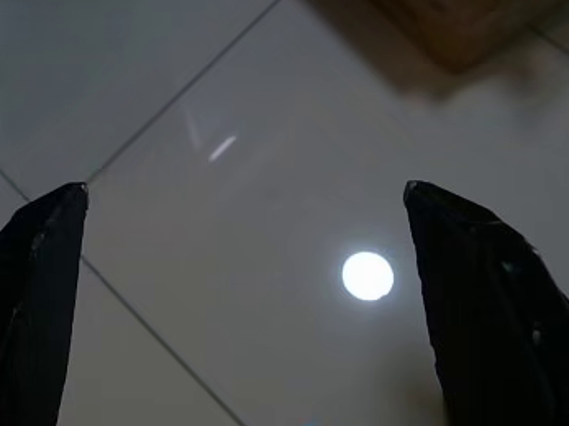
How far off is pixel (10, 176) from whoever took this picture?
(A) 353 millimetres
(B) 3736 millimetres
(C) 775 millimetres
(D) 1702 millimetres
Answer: C
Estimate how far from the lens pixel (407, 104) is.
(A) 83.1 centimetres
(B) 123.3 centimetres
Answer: A
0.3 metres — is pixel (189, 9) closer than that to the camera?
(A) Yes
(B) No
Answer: B
